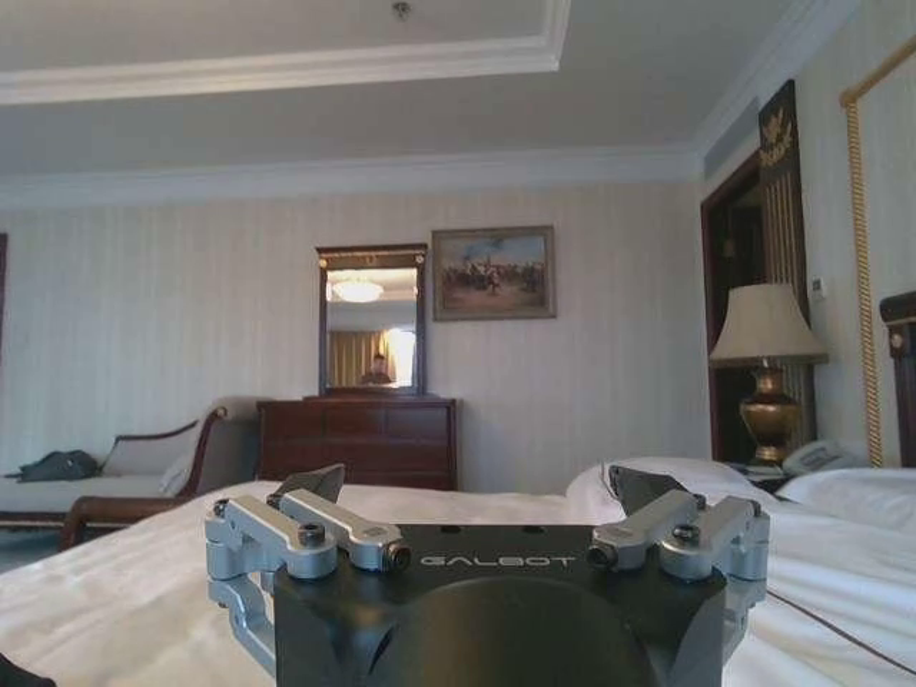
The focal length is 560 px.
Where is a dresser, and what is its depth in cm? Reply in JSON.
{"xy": [392, 440], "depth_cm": 307.3}
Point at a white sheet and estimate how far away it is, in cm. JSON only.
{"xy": [112, 611], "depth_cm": 71.6}
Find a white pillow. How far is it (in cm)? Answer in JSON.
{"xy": [856, 494], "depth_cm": 132.0}
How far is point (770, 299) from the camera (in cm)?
210.9
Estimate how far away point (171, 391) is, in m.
3.66
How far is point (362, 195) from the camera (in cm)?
366.3
